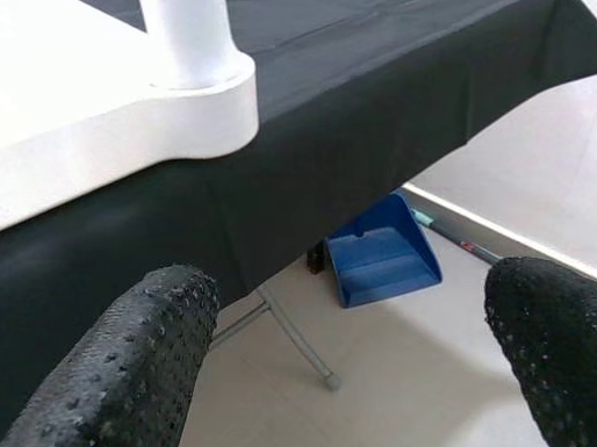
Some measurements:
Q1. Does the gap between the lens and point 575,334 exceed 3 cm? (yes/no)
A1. Yes.

